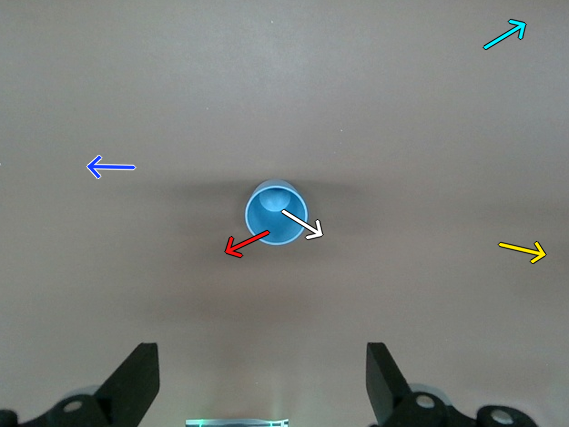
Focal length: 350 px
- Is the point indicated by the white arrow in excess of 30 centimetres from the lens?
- yes
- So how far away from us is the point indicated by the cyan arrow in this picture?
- about 49.2 centimetres
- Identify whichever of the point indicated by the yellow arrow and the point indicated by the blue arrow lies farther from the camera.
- the point indicated by the yellow arrow
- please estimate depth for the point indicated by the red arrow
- about 57.3 centimetres
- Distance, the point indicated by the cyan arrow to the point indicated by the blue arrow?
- about 65.2 centimetres
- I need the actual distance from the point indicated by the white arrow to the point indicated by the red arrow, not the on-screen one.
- about 15.5 centimetres
